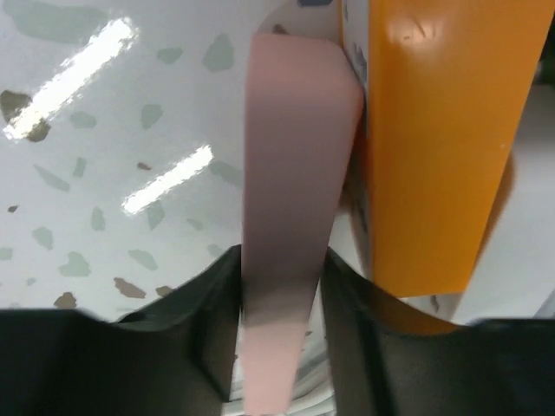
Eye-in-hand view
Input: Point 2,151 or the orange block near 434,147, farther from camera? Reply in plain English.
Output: Looking at point 2,151 and the orange block near 434,147, the one further back is point 2,151.
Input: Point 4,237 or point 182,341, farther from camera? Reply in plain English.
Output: Looking at point 4,237 and point 182,341, the one further back is point 4,237.
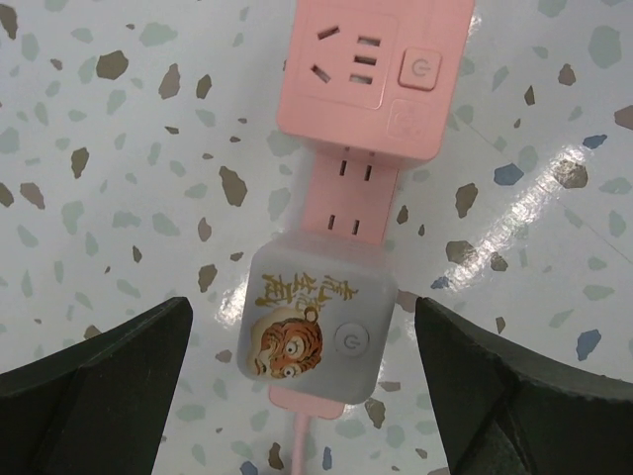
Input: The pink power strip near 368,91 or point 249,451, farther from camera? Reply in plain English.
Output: Looking at the pink power strip near 368,91 and point 249,451, the one further back is point 249,451.
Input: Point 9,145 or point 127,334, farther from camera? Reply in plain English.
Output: Looking at point 9,145 and point 127,334, the one further back is point 9,145.
